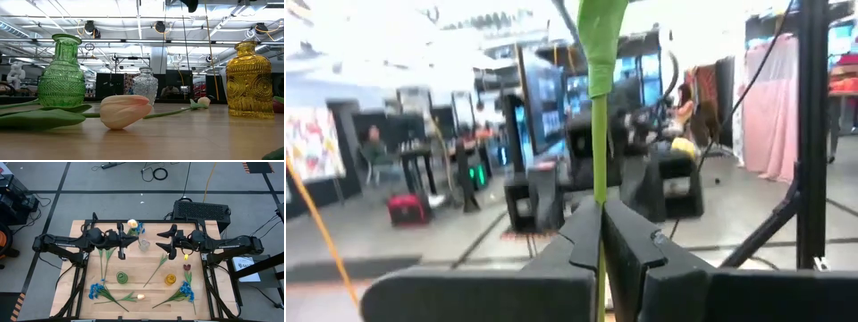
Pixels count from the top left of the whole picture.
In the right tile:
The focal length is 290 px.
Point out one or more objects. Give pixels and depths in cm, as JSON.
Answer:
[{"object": "upright flower stem", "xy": [599, 134], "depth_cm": 9.2}]

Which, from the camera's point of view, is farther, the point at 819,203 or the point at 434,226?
the point at 434,226

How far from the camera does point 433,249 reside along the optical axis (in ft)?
10.090

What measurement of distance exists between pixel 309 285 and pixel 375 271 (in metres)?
0.539

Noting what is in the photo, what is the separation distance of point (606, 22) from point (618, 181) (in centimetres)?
20.7

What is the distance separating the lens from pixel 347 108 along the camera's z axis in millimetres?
4829

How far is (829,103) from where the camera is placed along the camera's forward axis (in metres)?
0.495

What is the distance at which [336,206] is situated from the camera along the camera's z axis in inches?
200.43

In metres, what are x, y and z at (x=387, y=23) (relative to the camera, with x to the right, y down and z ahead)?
(-2.659, -2.004, 4.074)

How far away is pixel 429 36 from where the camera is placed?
457.5 centimetres

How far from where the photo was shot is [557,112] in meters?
1.546

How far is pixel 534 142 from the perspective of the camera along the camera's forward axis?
1.163 m

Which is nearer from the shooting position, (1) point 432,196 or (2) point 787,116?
(2) point 787,116

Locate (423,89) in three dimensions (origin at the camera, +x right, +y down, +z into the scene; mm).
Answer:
(-2656, -1298, 5055)

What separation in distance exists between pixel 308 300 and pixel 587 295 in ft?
11.287

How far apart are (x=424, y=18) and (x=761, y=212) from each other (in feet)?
16.149

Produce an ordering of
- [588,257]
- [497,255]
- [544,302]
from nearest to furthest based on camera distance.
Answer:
[544,302] < [588,257] < [497,255]

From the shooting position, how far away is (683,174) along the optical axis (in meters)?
0.254
